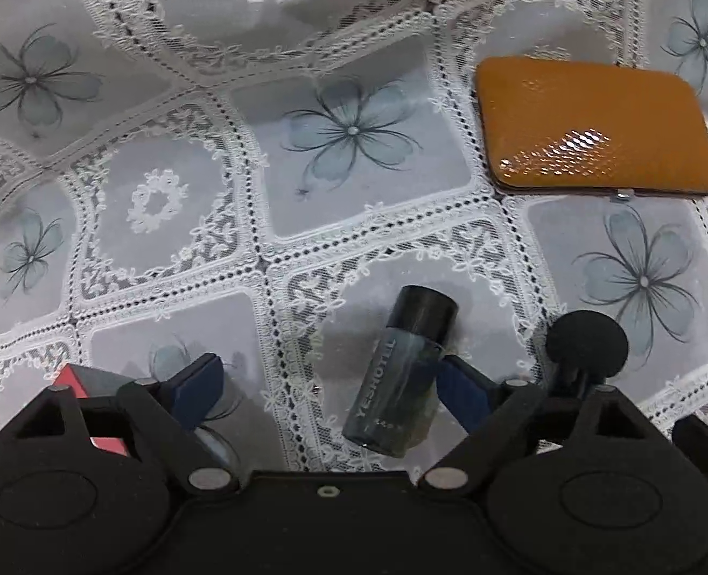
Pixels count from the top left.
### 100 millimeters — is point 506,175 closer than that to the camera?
no

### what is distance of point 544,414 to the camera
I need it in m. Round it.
It's 0.08 meters away.

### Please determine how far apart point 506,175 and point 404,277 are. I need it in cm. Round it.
~7 centimeters

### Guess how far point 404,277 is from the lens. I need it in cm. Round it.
About 18 centimeters.

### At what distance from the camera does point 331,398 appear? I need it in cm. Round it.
Maybe 17 centimeters.

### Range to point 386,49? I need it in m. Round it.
Around 0.17 meters.

